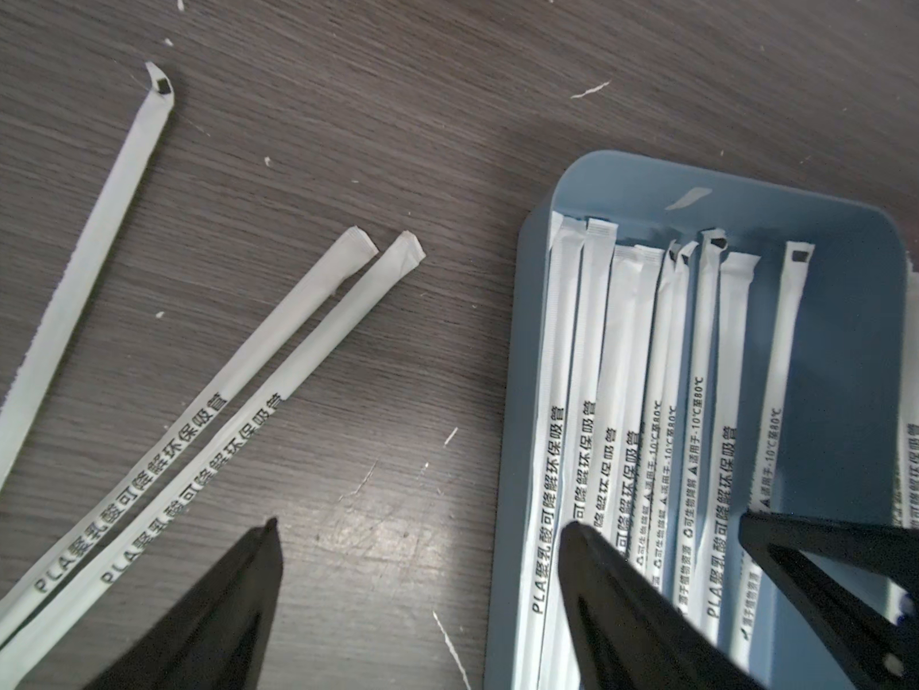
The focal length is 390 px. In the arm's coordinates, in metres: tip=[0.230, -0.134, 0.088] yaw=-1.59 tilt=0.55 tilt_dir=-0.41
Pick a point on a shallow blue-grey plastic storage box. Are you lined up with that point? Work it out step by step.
Shallow blue-grey plastic storage box: pixel (837, 456)
Where the gripper would land: (370, 462)
Gap right in the picture ≈ 0.227 m
Gap up in the picture ≈ -0.004 m
Picture right, in the arm's axes = (cos(yaw), sin(yaw)) = (cos(-1.59), sin(-1.59)) = (-0.019, -1.000)
Picture up, in the arm's axes = (-sin(yaw), cos(yaw)) = (1.000, -0.019)
Move = gap right × picture right + gap up × picture up = 0.227 × (-0.019, -1.000) + (-0.004) × (1.000, -0.019) = (-0.008, -0.227) m
Goal = tip + move = (0.230, -0.134) + (-0.008, -0.227) = (0.222, -0.361) m
Length of the move = √((-0.008)² + (-0.227)²) = 0.227 m
Lined up (within 0.02 m)? 0.227 ≥ 0.02, so no
